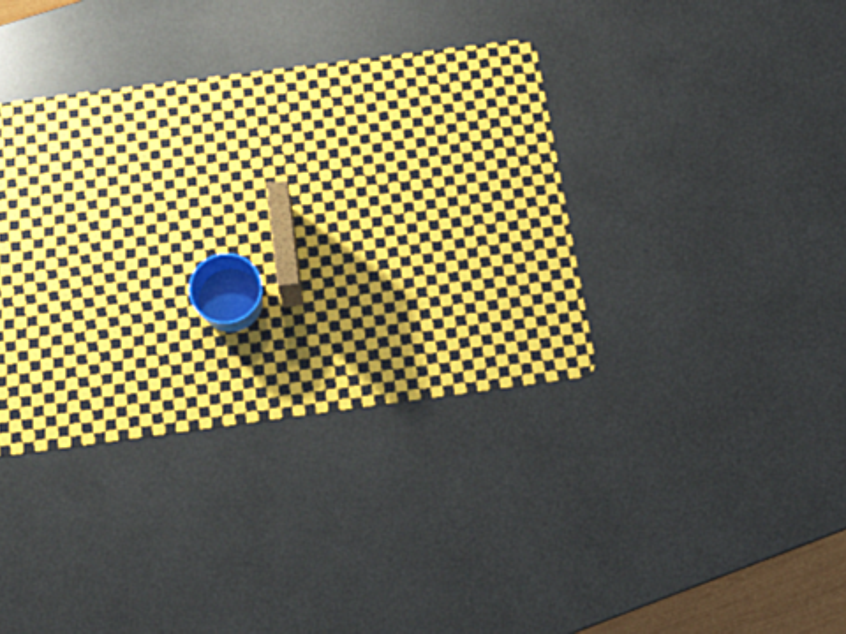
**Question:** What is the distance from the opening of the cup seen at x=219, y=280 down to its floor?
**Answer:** 31 mm

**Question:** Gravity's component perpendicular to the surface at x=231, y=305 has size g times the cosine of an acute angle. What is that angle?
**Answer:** 0 deg

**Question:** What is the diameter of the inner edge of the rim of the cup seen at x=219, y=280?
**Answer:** 54 mm

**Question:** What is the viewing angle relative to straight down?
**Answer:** 14 deg

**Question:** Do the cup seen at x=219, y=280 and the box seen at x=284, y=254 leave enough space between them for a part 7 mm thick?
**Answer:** Yep

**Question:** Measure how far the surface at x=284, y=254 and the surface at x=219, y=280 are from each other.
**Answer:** 80 mm

